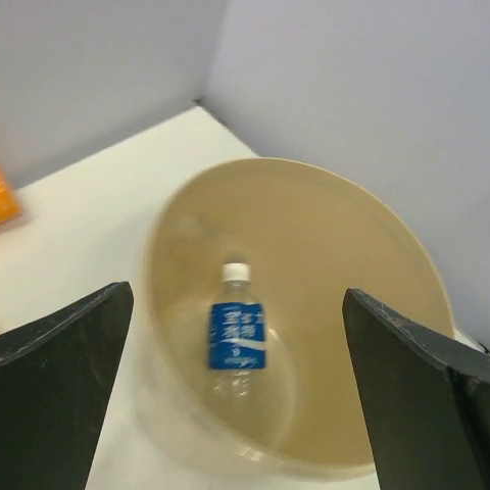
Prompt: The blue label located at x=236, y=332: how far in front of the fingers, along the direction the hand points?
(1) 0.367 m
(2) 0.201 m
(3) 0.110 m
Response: 3

